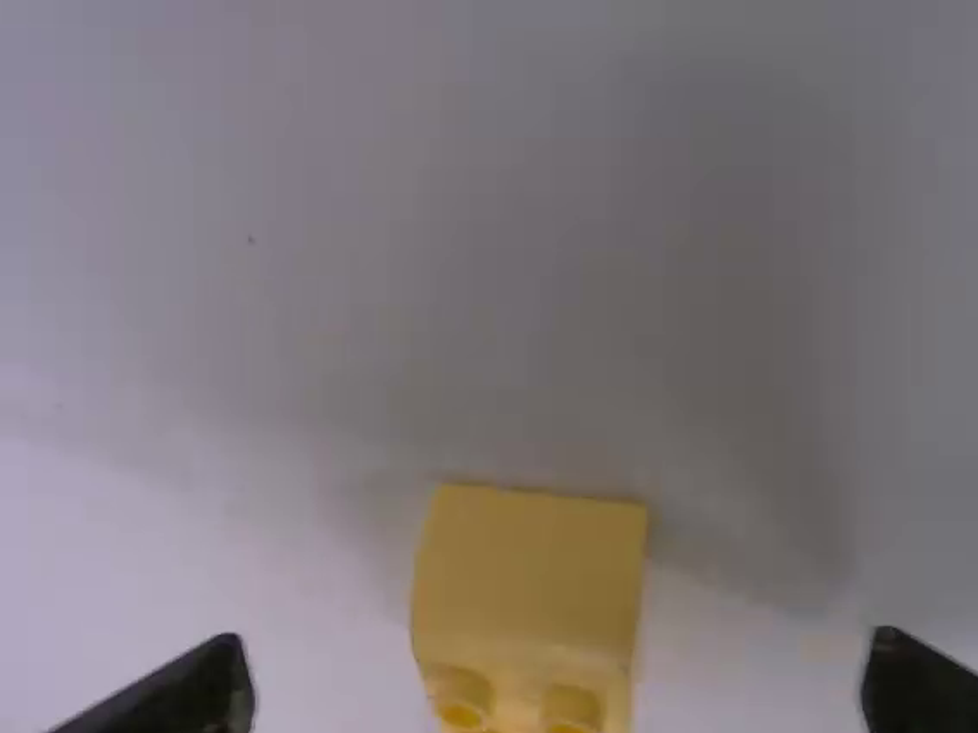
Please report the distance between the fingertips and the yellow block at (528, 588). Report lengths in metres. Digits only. 0.014
